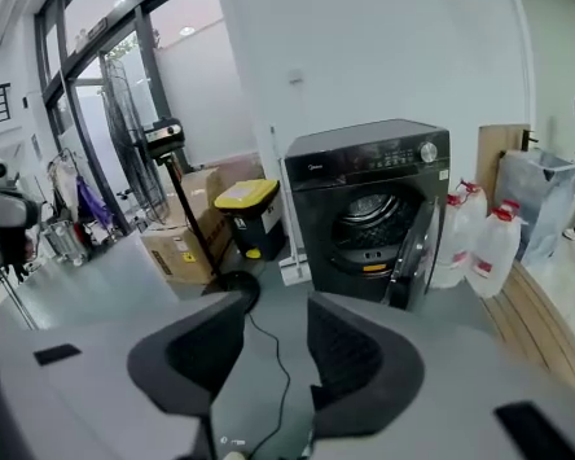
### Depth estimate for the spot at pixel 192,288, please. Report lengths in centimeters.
140.3 centimeters

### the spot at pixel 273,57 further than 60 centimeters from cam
yep

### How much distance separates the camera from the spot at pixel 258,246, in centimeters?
146.4 centimeters

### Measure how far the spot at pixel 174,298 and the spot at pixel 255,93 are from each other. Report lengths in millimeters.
1597 millimeters

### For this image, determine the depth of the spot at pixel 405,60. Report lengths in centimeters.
86.8 centimeters

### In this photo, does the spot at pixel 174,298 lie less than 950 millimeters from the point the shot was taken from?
nope

